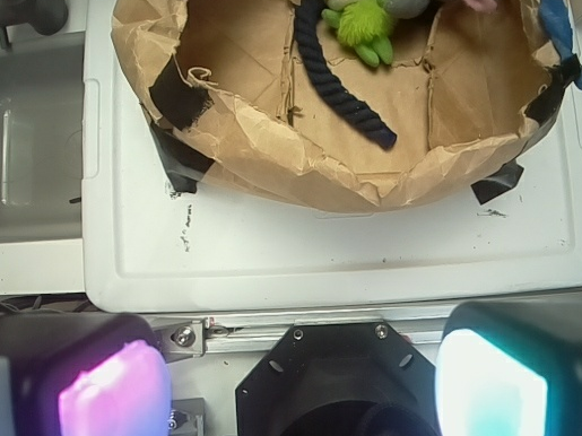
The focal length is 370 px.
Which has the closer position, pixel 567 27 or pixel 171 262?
pixel 567 27

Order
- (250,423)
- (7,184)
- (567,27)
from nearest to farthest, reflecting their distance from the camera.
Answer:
(567,27)
(250,423)
(7,184)

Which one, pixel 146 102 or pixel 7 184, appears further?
pixel 7 184

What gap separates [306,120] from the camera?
0.283 metres

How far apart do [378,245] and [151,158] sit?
187 mm

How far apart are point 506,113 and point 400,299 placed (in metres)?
0.165

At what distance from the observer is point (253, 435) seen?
24.9cm

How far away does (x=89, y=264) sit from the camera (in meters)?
0.286

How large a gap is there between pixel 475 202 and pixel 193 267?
0.220 meters

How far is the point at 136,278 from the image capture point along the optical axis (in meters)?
0.284

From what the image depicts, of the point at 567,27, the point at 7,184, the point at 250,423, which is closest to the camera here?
the point at 567,27

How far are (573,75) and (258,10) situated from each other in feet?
0.747

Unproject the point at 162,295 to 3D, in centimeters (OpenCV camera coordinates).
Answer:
(-9.8, 5.9, 28.3)

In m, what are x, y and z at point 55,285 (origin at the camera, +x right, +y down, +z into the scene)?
(-0.198, 0.057, 0.307)

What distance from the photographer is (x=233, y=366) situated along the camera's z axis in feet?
0.978

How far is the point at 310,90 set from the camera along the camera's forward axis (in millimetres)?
284

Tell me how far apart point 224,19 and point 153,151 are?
0.121 meters

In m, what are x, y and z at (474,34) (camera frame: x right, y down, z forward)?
(0.145, -0.145, 0.282)

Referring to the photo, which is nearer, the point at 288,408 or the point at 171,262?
the point at 288,408

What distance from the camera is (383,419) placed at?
0.195 metres

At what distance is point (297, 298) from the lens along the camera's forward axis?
27.9cm

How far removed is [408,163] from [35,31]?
351 millimetres

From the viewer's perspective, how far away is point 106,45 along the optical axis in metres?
0.297
